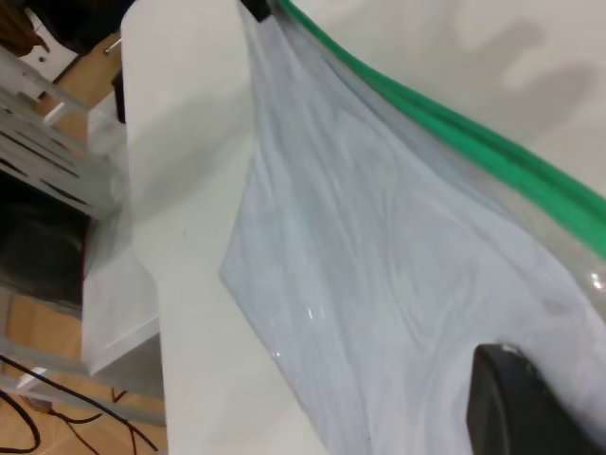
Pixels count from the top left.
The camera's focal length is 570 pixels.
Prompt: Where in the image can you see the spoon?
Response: I don't see any spoon in this image.

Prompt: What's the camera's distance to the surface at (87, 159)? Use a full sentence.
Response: The surface at (87, 159) appears at a camera distance of 140.6 centimeters.

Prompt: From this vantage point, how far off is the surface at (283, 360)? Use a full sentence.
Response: The depth at the surface at (283, 360) is 34.8 centimeters.

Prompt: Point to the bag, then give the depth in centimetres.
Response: (379, 285), 31.6 centimeters

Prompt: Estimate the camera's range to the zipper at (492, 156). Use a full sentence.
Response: Looking through the camera, the zipper at (492, 156) is about 30.3 centimeters away.

